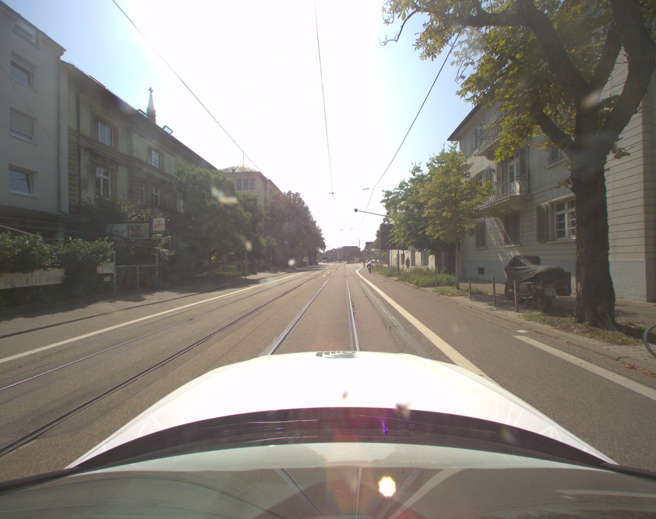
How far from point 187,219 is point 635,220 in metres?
24.1

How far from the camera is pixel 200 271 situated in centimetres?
1870

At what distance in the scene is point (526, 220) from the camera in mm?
12278

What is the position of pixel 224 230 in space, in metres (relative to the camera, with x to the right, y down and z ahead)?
(-8.45, -2.12, 19.13)

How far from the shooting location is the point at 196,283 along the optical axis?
59.2 feet

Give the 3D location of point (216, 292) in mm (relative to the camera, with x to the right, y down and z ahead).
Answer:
(-6751, 1942, 14232)

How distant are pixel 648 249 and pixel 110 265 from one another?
66.2 feet

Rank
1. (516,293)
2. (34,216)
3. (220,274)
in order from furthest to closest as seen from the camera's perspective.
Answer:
(220,274) > (34,216) > (516,293)

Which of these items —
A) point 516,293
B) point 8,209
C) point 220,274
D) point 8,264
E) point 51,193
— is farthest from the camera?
point 220,274

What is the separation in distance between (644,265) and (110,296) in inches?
792

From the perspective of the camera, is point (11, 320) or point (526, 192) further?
point (526, 192)

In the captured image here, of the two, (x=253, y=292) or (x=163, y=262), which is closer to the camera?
(x=253, y=292)

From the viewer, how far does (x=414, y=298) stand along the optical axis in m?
9.82

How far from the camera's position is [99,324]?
675 cm

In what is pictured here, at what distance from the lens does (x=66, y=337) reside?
5.55 meters

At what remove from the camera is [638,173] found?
7.62 metres

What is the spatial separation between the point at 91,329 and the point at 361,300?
7876mm

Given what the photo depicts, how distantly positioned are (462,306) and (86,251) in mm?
14794

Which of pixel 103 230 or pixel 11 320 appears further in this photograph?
pixel 103 230

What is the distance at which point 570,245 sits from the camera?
990 cm

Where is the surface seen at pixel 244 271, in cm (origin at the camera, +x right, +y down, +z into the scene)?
(-972, 148, 2703)

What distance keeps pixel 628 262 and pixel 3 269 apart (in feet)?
64.7

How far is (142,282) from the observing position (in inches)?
555
